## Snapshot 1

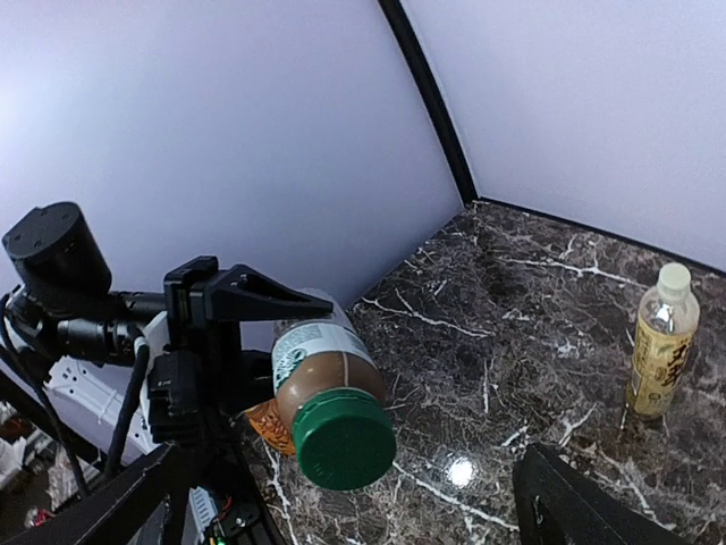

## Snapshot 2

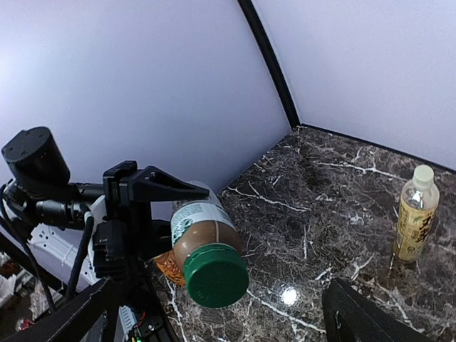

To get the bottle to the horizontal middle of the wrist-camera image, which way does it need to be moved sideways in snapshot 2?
left
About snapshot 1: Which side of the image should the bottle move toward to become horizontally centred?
left
